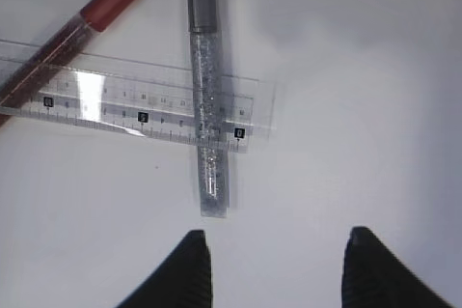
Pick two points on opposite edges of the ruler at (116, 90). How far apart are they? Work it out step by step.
Real span: about 3.8 cm
Edges: (111, 132), (121, 60)
Apparent span = sqrt((121 - 111)^2 + (132 - 60)^2) = 73 px
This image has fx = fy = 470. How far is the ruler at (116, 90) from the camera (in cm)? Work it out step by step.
Depth = focal length * real span / apparent span = 470 * 3.8 / 73 = 24.5 cm
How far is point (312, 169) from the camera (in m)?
0.251
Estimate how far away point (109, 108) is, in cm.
24.1
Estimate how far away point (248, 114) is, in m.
0.247
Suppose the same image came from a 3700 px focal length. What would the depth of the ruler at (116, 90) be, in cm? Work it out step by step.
Depth = focal length * real span / apparent span = 3700 * 3.8 / 73 = 192.6 cm
